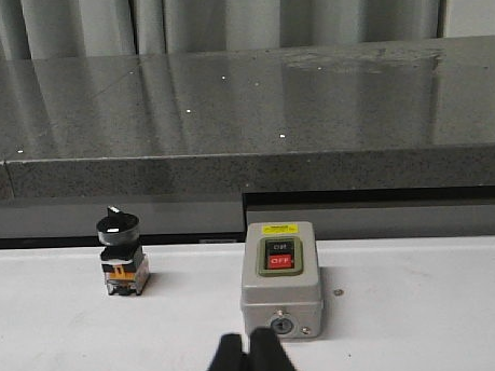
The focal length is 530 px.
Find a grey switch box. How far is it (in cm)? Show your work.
Location: (279, 278)
Edges: (242, 280), (321, 280)
Size in pixels = 321 - 242 = 79 px
Actual size: about 5.7 cm
Distance = focal length * actual size / size in pixels = 530 * 5.7 / 79 = 38.2 cm
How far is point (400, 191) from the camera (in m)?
0.504
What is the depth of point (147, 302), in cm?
45.2
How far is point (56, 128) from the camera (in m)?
0.602
